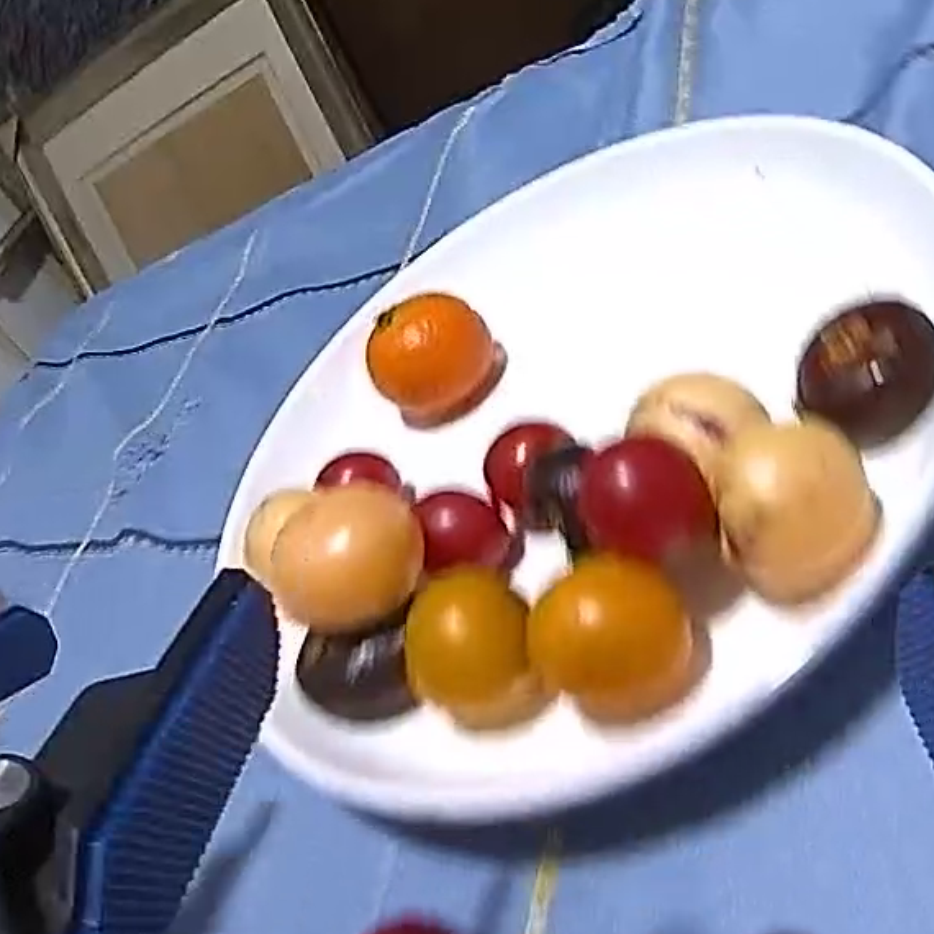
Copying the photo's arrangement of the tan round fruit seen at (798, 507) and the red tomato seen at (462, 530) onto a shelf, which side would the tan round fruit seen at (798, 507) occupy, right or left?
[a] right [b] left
a

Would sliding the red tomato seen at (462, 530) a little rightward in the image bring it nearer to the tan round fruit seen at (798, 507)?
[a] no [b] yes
b

